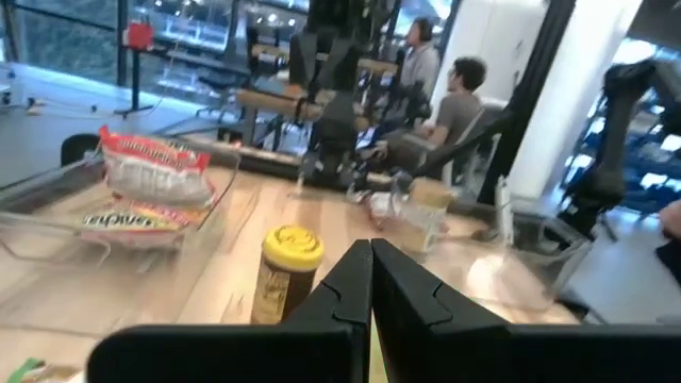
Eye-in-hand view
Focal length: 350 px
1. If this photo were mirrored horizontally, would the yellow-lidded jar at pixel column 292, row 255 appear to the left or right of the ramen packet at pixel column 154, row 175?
Left
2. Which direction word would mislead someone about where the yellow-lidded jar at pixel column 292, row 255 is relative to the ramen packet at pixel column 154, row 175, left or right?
Left
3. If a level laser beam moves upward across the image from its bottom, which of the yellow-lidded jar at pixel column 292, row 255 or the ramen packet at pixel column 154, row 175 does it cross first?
The yellow-lidded jar
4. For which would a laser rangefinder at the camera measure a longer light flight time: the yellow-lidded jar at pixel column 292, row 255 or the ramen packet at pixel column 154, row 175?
The ramen packet
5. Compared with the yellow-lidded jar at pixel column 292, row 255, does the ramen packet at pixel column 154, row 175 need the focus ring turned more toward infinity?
Yes
